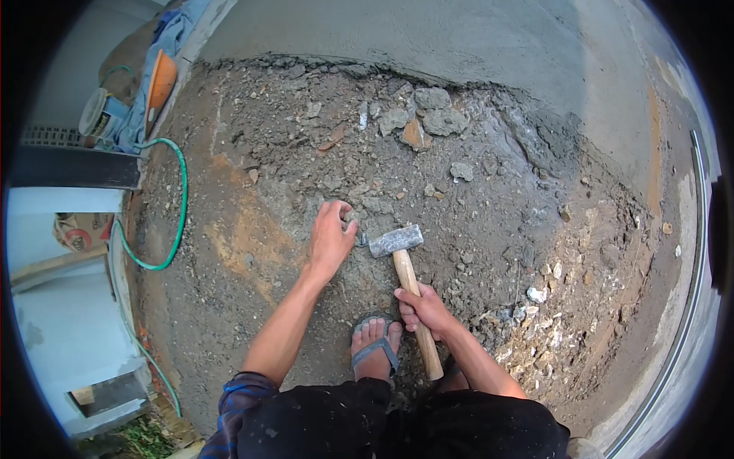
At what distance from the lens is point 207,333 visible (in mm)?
638

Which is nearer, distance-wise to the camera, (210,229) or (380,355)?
(380,355)

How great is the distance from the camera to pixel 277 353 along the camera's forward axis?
0.31 metres

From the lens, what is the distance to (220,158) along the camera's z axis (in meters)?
0.58

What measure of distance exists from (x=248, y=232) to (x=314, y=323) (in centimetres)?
29.0

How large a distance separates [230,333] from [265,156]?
1.827 feet

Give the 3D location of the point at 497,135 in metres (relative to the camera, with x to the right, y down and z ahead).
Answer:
(0.283, -0.217, 0.427)

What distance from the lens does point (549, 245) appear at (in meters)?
0.41

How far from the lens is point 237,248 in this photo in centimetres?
58.1

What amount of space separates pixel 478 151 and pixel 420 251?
252 mm

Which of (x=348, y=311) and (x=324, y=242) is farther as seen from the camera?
(x=348, y=311)

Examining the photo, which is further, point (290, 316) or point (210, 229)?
point (210, 229)

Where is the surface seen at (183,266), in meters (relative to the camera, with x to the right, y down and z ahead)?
(-0.659, 0.112, 0.640)

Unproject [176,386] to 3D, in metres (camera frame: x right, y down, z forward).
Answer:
(-1.092, 0.860, 0.780)

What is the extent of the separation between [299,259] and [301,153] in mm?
254

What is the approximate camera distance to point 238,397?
0.21 meters

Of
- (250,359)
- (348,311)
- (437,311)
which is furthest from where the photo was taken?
(348,311)

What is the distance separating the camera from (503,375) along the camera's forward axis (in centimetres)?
30.5

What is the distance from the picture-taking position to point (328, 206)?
438 millimetres

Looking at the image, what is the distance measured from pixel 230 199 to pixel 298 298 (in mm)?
410

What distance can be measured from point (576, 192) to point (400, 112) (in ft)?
1.49

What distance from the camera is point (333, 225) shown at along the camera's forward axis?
408mm

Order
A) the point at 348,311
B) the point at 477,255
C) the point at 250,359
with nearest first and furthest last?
the point at 250,359
the point at 477,255
the point at 348,311
